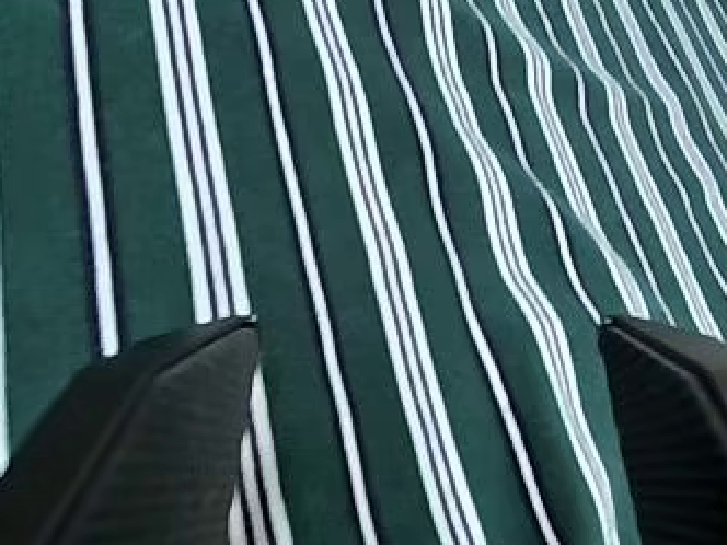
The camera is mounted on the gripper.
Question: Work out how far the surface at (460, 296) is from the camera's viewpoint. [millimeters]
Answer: 145 mm

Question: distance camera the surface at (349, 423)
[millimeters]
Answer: 122 mm

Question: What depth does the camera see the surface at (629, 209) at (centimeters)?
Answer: 19.4 cm

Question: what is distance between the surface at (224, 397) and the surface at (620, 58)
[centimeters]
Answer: 20.9 cm

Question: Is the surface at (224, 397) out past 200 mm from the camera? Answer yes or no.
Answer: No

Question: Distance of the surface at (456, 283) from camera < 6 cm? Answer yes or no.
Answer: No

